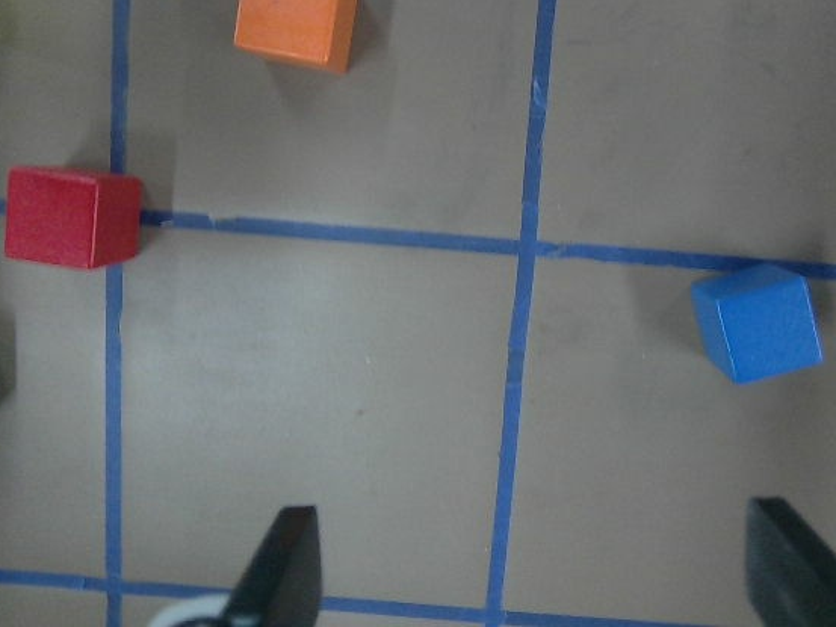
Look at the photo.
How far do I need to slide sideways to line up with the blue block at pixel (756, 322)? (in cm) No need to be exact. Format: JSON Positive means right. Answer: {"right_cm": 14}
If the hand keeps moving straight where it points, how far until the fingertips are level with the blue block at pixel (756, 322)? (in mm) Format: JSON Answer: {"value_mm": 211}
